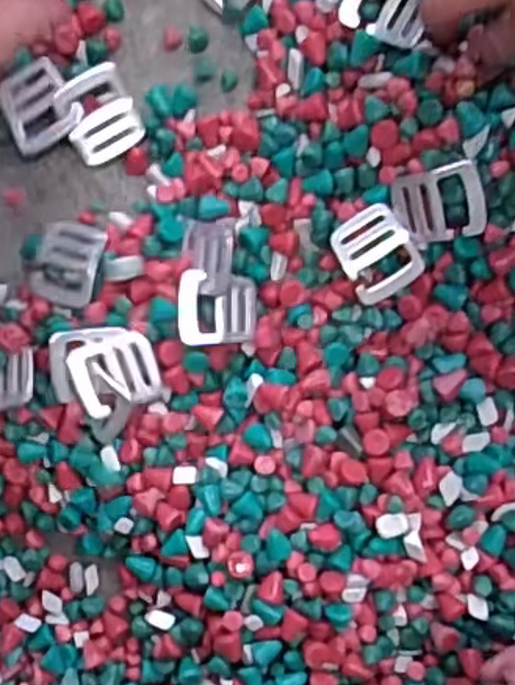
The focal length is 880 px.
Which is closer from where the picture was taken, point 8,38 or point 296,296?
point 8,38

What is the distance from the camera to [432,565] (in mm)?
468

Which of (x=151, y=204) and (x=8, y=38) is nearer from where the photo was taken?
(x=8, y=38)

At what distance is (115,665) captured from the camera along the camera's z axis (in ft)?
1.577

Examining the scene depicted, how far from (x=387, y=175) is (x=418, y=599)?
225 millimetres

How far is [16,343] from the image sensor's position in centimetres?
47.8

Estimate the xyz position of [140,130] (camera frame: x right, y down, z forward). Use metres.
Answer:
(-0.064, -0.114, 0.490)

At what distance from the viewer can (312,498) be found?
464 millimetres

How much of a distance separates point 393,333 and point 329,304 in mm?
37

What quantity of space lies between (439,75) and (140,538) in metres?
0.281

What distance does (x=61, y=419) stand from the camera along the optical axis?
47.3cm

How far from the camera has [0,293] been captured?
19.37 inches

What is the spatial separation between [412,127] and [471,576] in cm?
23.3

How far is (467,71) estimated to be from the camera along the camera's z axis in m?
0.449

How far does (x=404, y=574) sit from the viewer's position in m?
0.464

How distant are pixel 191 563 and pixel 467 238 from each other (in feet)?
0.729

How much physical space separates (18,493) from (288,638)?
170mm

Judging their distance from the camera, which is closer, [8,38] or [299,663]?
[8,38]

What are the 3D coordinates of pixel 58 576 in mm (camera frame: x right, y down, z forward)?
(-113, 133, 488)

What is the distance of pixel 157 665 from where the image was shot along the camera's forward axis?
484 millimetres

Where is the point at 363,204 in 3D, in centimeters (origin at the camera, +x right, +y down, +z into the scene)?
(5.5, -7.2, 48.2)
